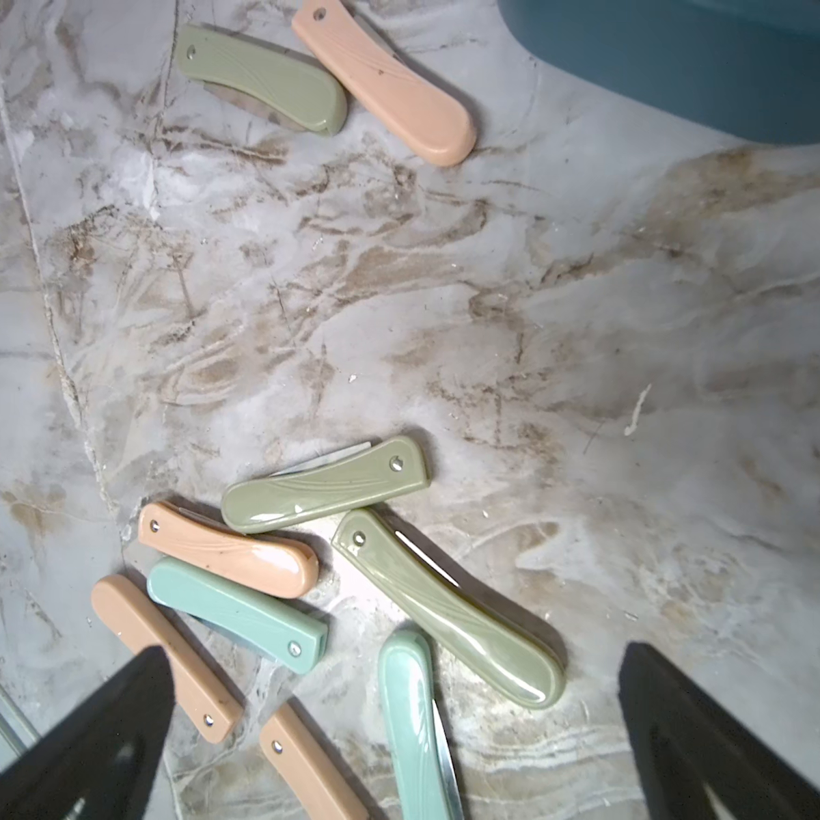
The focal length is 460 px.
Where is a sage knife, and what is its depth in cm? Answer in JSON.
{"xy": [448, 610], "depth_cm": 17.2}
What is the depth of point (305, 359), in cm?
20.5
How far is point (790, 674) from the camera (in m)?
0.144
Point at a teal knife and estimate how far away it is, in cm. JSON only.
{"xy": [408, 710], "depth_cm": 17.8}
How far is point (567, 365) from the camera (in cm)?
16.7
